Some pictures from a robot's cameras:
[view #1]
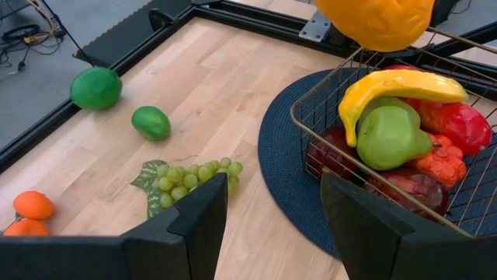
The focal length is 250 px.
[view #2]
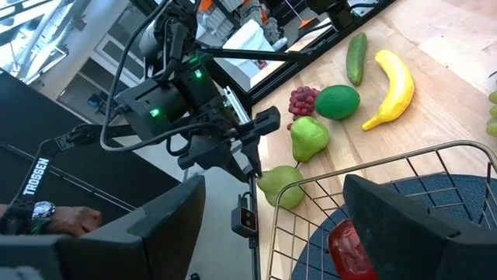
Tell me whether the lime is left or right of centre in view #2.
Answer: Right
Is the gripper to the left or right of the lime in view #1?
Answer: Right
